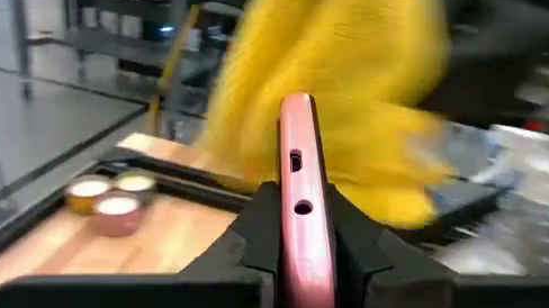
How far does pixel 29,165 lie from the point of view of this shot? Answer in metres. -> 2.03
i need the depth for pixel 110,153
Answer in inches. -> 26
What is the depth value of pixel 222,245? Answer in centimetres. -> 7
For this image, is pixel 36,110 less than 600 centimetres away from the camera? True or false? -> true
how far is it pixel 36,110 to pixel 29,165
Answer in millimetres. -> 818
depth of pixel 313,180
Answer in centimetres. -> 9
